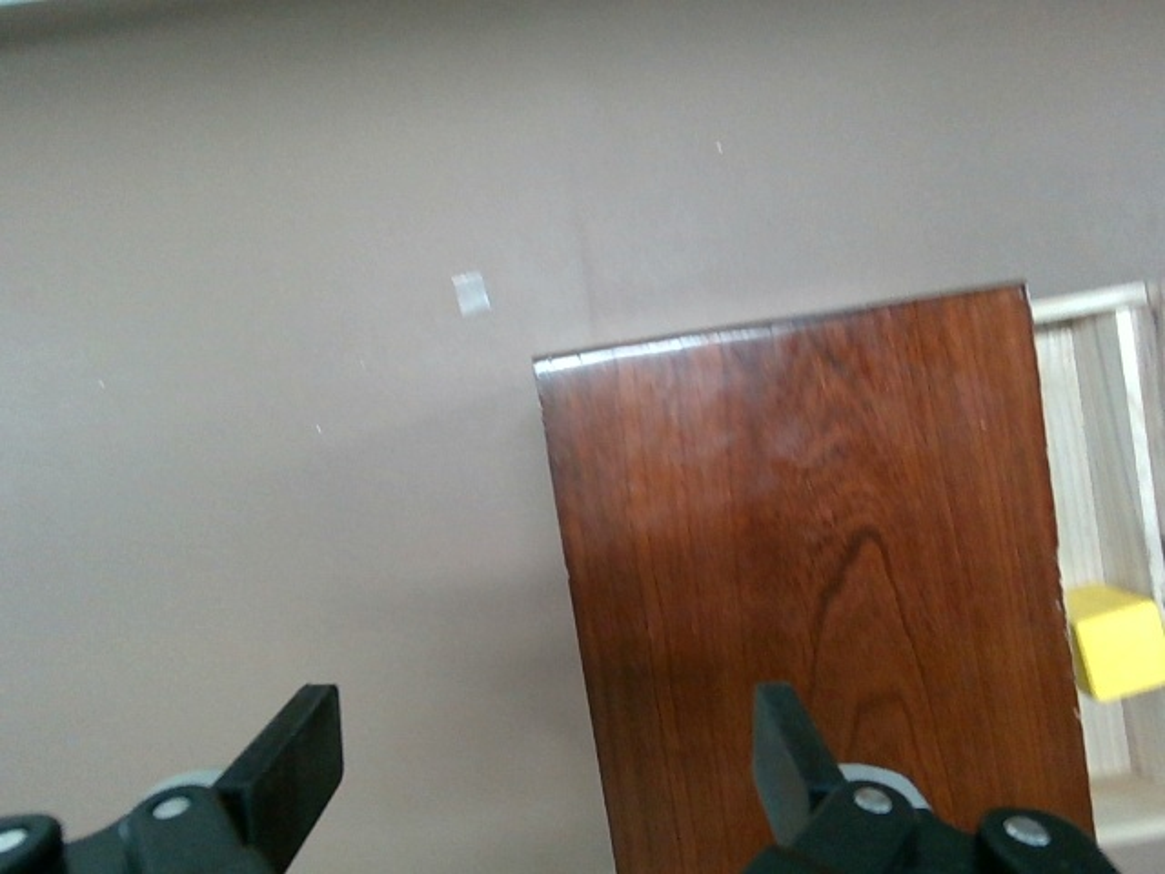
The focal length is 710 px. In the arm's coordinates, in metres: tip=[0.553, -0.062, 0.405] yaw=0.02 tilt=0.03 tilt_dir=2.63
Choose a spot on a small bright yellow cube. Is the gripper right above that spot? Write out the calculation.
Small bright yellow cube: at (1118, 636)
Where the gripper would land: (580, 536)
Gap right in the image ≈ 0.315 m
Gap up in the image ≈ -0.076 m
Image right, in the arm's axes = (cos(yaw), sin(yaw)) = (cos(0.02), sin(0.02)) = (1.000, 0.020)
Image up, in the arm's axes = (-sin(yaw), cos(yaw)) = (-0.020, 1.000)
Move = gap right × image right + gap up × image up = 0.315 × (1.000, 0.020) + (-0.076) × (-0.020, 1.000) = (0.317, -0.070) m
New position = tip + move = (0.553, -0.062) + (0.317, -0.070) = (0.870, -0.132) m
Distance to move = √(0.317² + (-0.070)²) = 0.325 m
Lined up (within 0.02 m)? 0.325 ≥ 0.02, so no
